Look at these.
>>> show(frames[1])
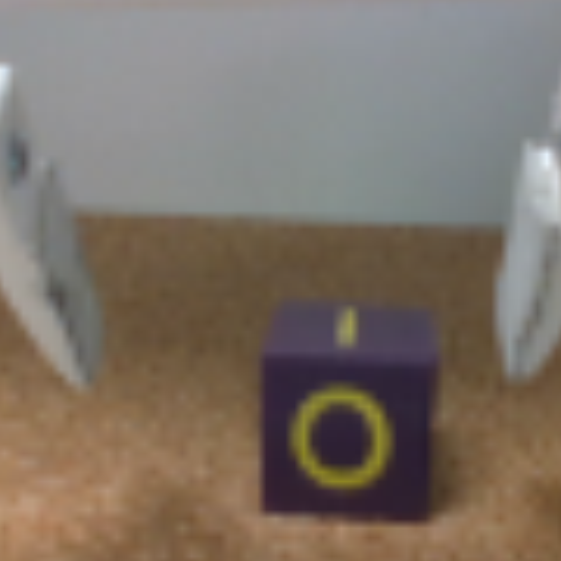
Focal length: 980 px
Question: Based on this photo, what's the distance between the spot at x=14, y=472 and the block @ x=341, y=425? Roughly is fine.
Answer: Approximately 8 cm.

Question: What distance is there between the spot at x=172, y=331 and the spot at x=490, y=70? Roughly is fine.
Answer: Around 20 cm.

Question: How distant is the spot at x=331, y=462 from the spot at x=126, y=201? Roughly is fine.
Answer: Just about 29 cm.

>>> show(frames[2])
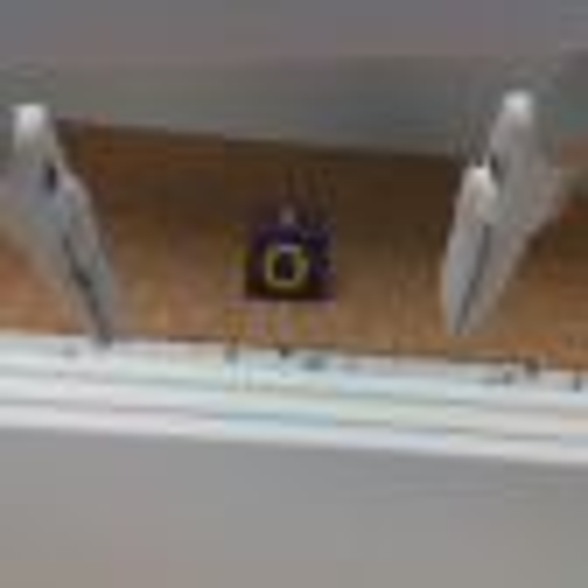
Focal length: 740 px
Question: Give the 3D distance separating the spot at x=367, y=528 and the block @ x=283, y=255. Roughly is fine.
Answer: Around 12 cm.

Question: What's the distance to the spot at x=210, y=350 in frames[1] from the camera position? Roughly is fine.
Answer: It's roughly 29 cm from the lens.

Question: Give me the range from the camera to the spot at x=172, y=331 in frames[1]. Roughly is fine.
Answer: The camera is 31 cm from the spot at x=172, y=331 in frames[1].

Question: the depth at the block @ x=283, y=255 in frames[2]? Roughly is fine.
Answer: Approximately 33 cm.

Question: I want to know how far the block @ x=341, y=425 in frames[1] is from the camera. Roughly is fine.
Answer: Around 19 cm.

